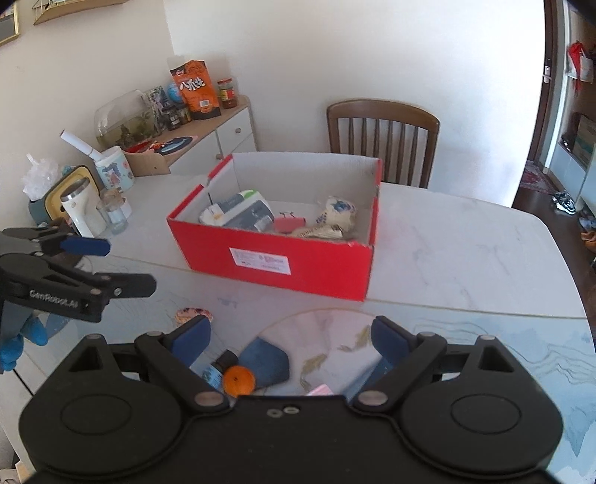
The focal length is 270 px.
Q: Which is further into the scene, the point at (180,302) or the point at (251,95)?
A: The point at (251,95).
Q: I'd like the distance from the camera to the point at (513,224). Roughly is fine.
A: 430 mm.
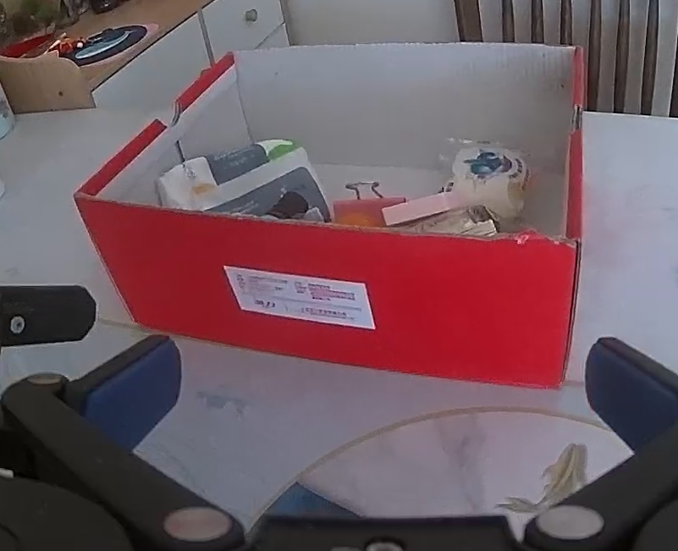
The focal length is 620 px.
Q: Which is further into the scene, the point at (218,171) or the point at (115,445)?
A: The point at (218,171).
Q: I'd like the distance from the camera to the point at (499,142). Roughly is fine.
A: 462 mm.
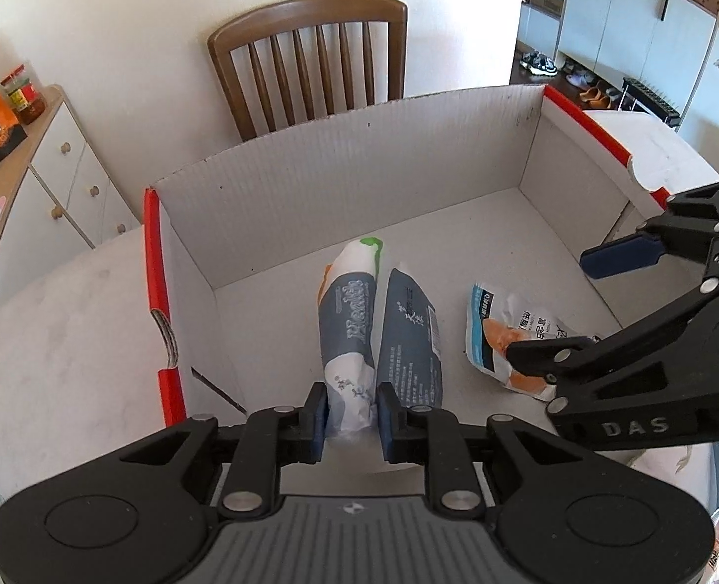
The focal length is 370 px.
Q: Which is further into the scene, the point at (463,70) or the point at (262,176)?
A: The point at (463,70).
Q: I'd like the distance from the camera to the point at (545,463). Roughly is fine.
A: 75 mm.
